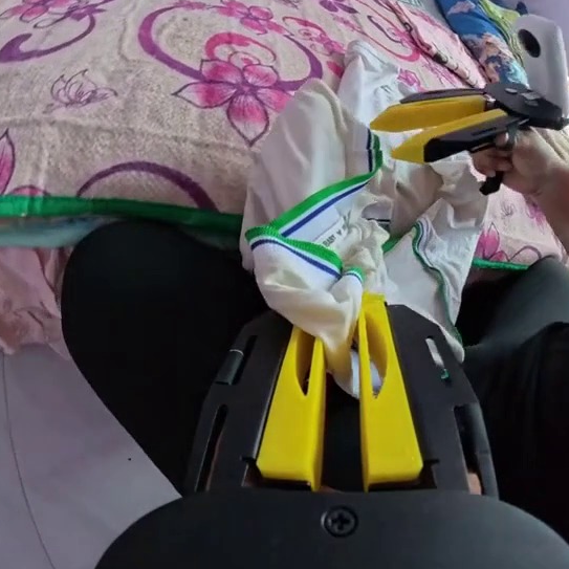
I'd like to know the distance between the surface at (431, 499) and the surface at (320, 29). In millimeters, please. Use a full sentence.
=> The estimated distance from the surface at (320, 29) to the surface at (431, 499) is 723 millimeters.
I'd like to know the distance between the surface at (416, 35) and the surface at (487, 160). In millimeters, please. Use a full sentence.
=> The estimated distance from the surface at (487, 160) to the surface at (416, 35) is 834 millimeters.
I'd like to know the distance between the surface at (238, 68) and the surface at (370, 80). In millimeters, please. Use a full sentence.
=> The estimated distance from the surface at (370, 80) to the surface at (238, 68) is 267 millimeters.
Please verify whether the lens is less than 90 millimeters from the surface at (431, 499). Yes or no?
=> yes
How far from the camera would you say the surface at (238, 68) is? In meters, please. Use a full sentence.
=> From the lens, the surface at (238, 68) is about 0.339 meters away.
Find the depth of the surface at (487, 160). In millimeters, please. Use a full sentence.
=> The camera is separated from the surface at (487, 160) by 235 millimeters.
